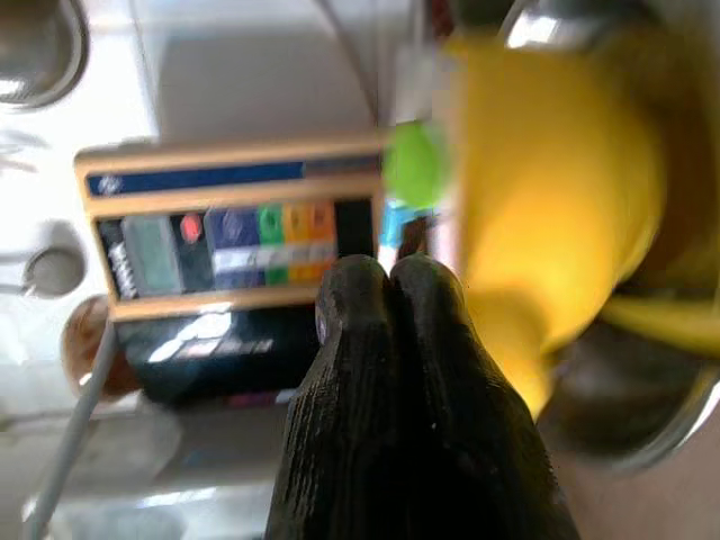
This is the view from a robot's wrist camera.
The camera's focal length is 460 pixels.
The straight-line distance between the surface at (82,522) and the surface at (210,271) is 221 mm.
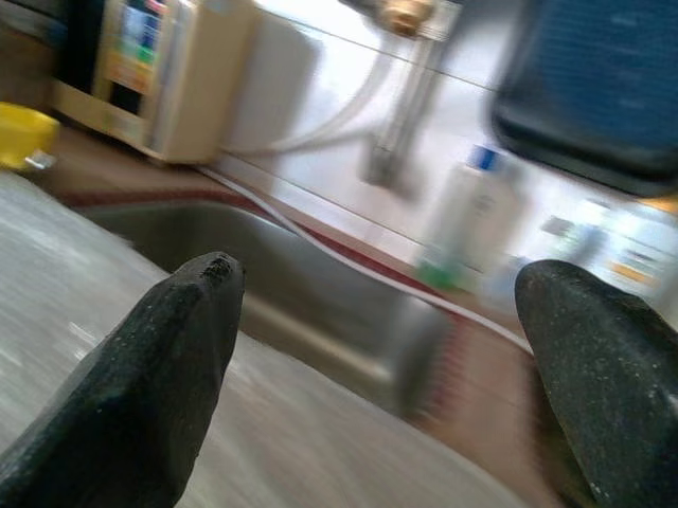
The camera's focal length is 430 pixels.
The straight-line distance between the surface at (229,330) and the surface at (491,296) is 520 mm.
